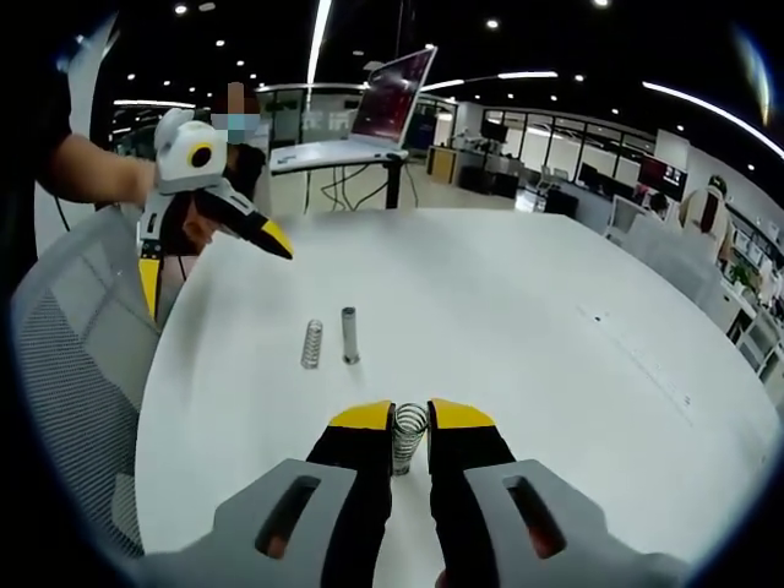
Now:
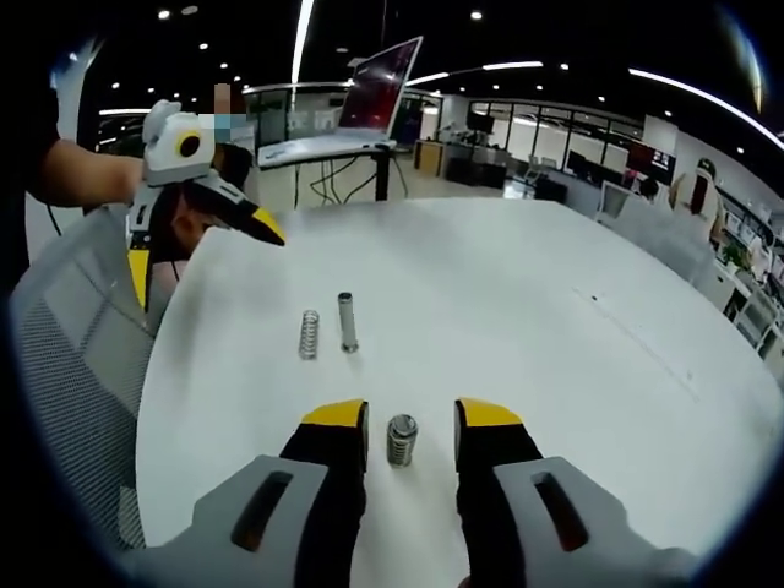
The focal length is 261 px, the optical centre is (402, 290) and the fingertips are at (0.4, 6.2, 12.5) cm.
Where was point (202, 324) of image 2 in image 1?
[208, 330]
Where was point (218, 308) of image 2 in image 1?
[224, 314]
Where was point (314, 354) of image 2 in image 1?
[316, 363]
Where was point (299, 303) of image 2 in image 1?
[304, 312]
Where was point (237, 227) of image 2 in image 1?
[246, 237]
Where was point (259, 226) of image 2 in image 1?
[267, 238]
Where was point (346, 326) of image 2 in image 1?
[348, 339]
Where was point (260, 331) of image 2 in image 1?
[264, 339]
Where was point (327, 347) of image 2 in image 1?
[329, 357]
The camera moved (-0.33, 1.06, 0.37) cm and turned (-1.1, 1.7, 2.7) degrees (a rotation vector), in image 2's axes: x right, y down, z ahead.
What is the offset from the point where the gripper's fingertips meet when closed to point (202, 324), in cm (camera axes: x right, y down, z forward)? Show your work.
Same point in image 1: (208, 330)
Lens distortion: significant, but it mostly cancels in the depth
With the camera's turn undone = (208, 330) rotated by (1.1, -1.7, -2.7) degrees = (198, 335)
Disparity in y = 335 − 324 = 11 px
Pixels from centre = 335 − 290 = 45 px
Depth = (focal length × move down − pixels from centre × move ahead) ÷ disparity = (261 × 1.06 − 45 × 0.37) ÷ 11 = (276.66 − 16.65) ÷ 11 = 260.01 ÷ 11 = 23.6 cm
Right of the camera ≈ -23.2 cm
Down from the camera ≈ 4.0 cm
Offset = (right, down, depth) − fingertips = (-23.2, 4.0, 23.6) − (0.4, 6.2, 12.5) = (-23.6, -2.2, 11.1) cm
Would the fingertips close on that exact spot? no
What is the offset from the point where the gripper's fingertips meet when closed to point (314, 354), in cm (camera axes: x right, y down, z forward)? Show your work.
Same point in image 1: (316, 363)
Lens distortion: small
With the camera's turn undone = (316, 363) rotated by (1.1, -1.7, -2.7) degrees = (311, 362)
Disparity in y = 362 − 354 = 8 px, too small to triangulate
Depth ≈ 22.0 cm
Right of the camera ≈ -7.8 cm
Down from the camera ≈ 5.8 cm
Offset = (right, down, depth) − fingertips = (-7.8, 5.8, 22.0) − (0.4, 6.2, 12.5) = (-8.2, -0.4, 9.5) cm
Would the fingertips close on that exact spot? no
